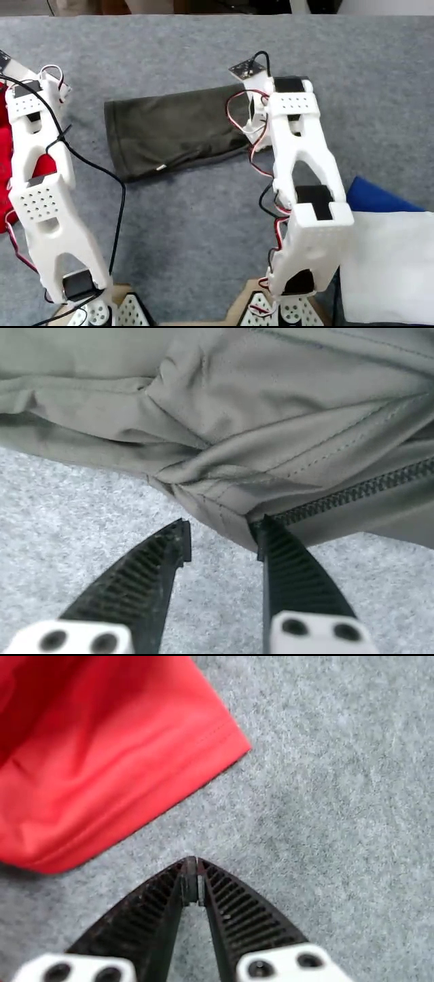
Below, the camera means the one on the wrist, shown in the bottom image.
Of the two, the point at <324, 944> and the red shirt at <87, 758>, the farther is the point at <324, 944>.
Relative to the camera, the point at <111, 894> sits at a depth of 0.143 m.
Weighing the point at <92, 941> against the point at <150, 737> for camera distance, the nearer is the point at <92, 941>.
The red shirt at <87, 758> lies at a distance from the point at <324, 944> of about 0.165 m.
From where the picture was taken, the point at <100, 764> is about 0.136 m away.
